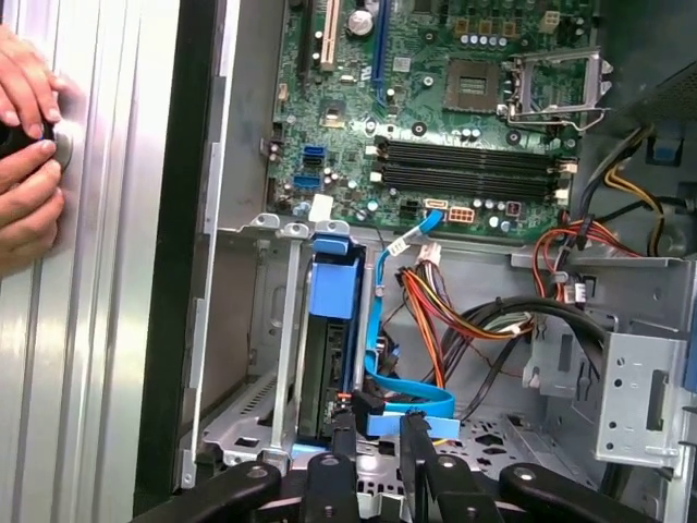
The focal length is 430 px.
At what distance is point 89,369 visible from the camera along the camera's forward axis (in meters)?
0.40

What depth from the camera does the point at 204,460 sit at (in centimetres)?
21.2

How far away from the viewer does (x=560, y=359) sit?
0.30 meters

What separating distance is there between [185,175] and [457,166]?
219 millimetres

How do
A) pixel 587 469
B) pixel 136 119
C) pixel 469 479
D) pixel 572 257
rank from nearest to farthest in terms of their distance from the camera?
pixel 469 479 → pixel 587 469 → pixel 572 257 → pixel 136 119

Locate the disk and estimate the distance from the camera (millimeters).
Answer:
(326, 361), 223 millimeters

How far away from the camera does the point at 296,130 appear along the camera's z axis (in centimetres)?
36.3

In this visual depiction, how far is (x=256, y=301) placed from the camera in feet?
1.25

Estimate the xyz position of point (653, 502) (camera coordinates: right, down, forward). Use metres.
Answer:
(0.149, 0.115, 0.208)

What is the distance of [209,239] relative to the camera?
214 millimetres

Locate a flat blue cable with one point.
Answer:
(433, 406)

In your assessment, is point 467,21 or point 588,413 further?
point 467,21

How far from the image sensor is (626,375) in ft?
0.66

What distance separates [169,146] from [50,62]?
0.30 meters

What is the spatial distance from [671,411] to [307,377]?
0.572ft

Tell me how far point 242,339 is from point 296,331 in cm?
13.8

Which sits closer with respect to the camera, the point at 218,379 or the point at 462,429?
the point at 218,379

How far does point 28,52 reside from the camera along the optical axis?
14.09 inches

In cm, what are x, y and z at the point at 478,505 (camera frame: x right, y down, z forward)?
(2.7, 4.9, 8.8)
